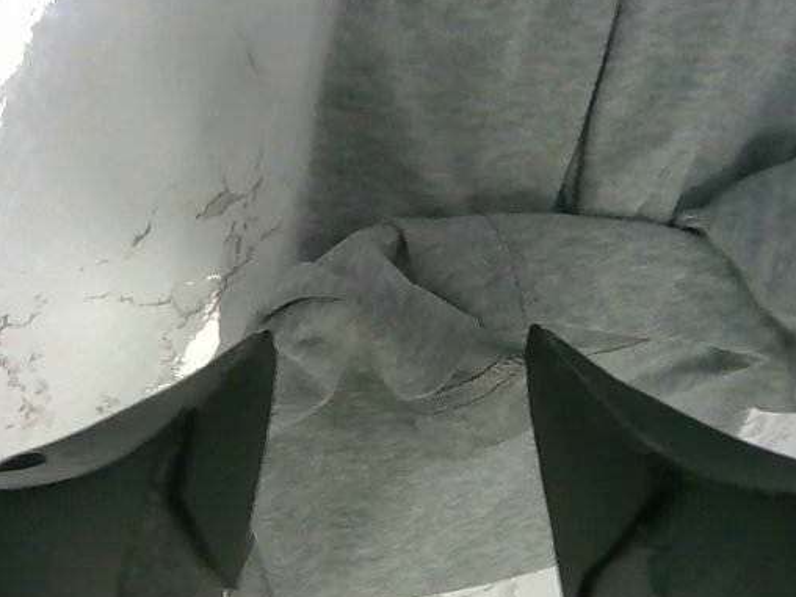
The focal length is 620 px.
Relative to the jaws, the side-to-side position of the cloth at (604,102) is 60mm to the right.
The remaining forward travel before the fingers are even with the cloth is 69mm.
